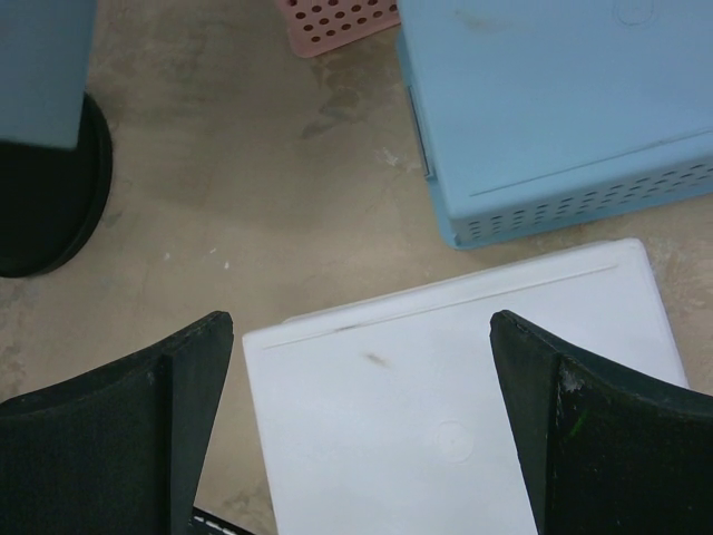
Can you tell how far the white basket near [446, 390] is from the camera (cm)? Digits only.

27.2

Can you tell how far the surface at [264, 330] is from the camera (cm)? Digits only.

31.4

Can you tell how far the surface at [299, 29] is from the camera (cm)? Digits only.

37.8

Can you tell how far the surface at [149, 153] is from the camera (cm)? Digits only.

45.9

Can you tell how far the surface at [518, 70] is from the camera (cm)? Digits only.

27.2

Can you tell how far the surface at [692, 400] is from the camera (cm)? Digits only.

7.4

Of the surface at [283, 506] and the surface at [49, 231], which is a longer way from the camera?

surface at [49, 231]

